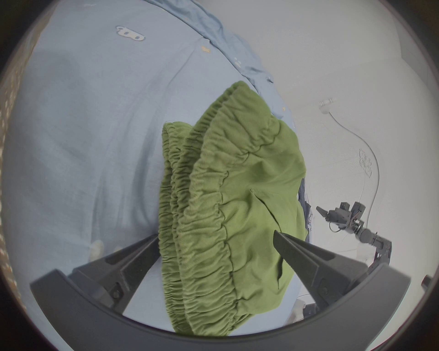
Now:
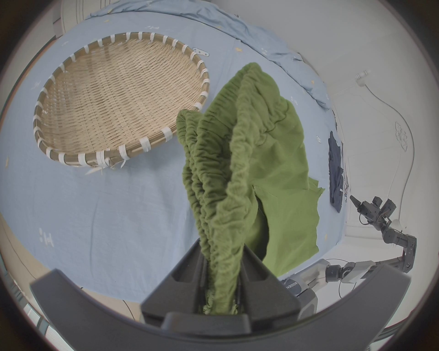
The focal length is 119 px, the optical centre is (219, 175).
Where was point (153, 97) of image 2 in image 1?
out of view
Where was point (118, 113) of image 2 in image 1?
out of view
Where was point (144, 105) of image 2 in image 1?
out of view
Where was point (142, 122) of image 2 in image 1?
out of view
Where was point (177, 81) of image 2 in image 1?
out of view
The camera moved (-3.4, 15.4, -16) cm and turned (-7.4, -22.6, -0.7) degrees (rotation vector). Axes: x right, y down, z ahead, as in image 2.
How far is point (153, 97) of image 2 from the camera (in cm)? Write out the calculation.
In image 1: out of view, so can't triangulate
Depth by eye ≈ 18.2 cm
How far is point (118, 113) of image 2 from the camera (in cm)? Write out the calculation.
In image 1: out of view, so can't triangulate
Depth by eye ≈ 15.3 cm
